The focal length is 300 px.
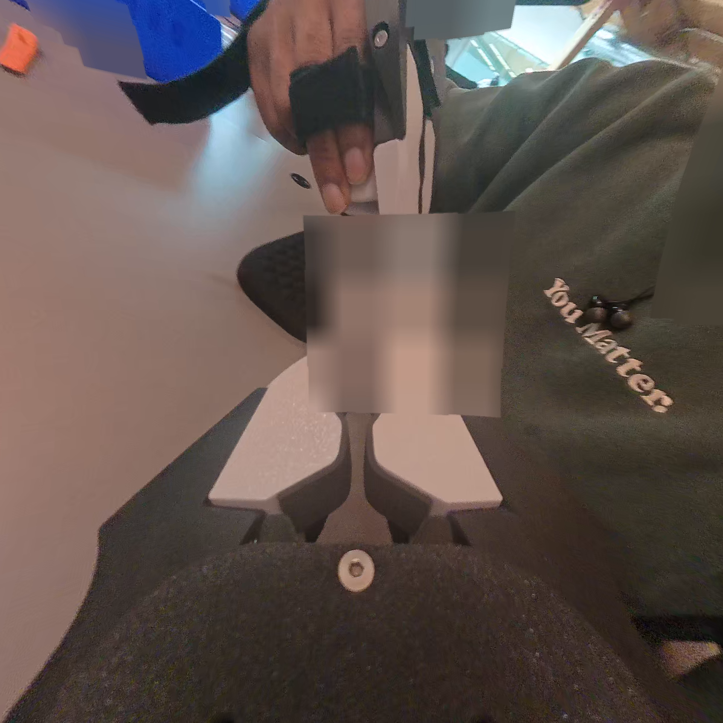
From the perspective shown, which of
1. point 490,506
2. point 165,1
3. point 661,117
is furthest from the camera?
point 165,1

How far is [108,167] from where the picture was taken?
277 millimetres

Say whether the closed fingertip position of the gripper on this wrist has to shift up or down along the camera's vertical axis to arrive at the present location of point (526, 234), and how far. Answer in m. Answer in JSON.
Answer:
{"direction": "up", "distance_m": 0.107}

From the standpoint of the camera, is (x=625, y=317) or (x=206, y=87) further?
(x=625, y=317)

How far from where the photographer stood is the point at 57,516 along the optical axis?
0.14 meters

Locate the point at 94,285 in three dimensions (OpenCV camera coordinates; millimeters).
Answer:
(-184, -52, 209)

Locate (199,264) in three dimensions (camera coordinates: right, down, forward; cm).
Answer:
(-14.6, -8.8, 27.3)

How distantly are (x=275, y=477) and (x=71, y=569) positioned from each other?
0.470ft

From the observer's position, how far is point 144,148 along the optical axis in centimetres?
31.8

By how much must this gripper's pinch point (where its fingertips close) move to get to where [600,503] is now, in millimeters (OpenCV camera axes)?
(159, 103, 56)

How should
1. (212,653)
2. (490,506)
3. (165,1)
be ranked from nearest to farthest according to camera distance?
1. (212,653)
2. (490,506)
3. (165,1)

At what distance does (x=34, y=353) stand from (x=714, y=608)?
1.383 feet

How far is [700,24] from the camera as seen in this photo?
3.37 meters

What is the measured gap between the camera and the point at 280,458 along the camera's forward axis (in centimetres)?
7.2

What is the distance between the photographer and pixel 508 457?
7.4 centimetres

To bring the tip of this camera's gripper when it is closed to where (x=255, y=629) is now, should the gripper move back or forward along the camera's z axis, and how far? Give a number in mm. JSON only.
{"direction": "back", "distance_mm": 101}

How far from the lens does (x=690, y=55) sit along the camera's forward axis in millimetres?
3650

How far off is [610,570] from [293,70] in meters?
0.35

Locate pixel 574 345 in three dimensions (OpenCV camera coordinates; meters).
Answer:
(0.163, -0.012, 0.232)

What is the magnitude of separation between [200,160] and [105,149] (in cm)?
10.1

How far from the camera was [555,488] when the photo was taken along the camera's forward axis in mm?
67

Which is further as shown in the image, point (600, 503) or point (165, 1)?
point (165, 1)

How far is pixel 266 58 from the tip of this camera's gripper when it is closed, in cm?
15.4

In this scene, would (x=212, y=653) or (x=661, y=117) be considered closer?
(x=212, y=653)

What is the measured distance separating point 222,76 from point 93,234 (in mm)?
155

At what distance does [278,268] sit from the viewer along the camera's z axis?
11.89 inches

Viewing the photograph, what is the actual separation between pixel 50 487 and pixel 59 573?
0.126 ft
